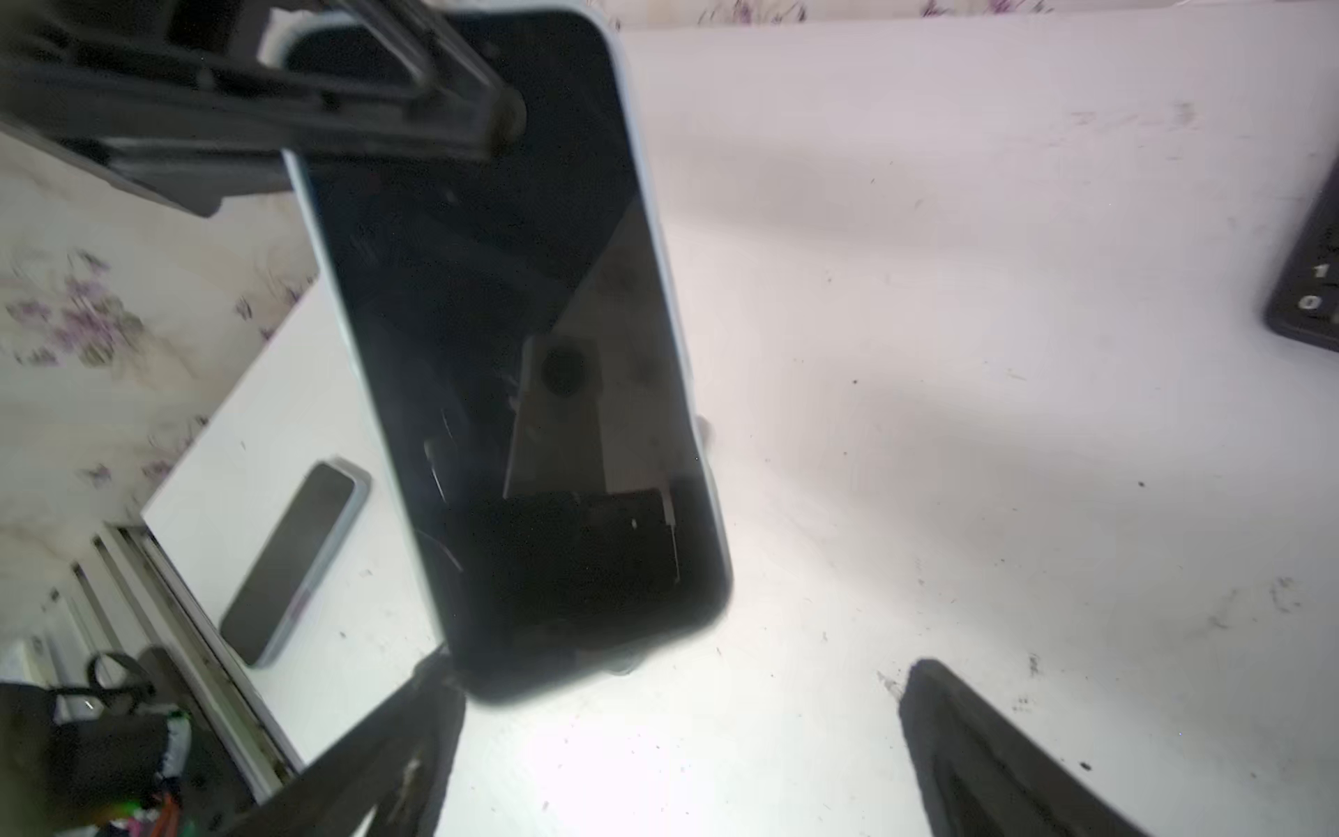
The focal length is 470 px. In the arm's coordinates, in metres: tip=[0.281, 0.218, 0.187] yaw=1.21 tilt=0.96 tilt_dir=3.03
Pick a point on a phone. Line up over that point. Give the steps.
Phone: at (304, 542)
Where the gripper would land: (790, 666)
Offset right in the picture ≈ -0.387 m
Offset up in the picture ≈ 0.089 m
Picture right, in the arm's axes = (cos(yaw), sin(yaw)) = (cos(1.21), sin(1.21)) = (0.353, 0.936)
Picture up, in the arm's axes = (-sin(yaw), cos(yaw)) = (-0.936, 0.353)
Move = offset right × picture right + offset up × picture up = -0.387 × (0.353, 0.936) + 0.089 × (-0.936, 0.353) = (-0.220, -0.331) m
Target = tip + move = (0.281, 0.218) + (-0.220, -0.331) = (0.061, -0.113) m
Distance to move = √((-0.220)² + (-0.331)²) = 0.397 m
Lined up already (within 0.02 m)? 0.397 ≥ 0.02, so no
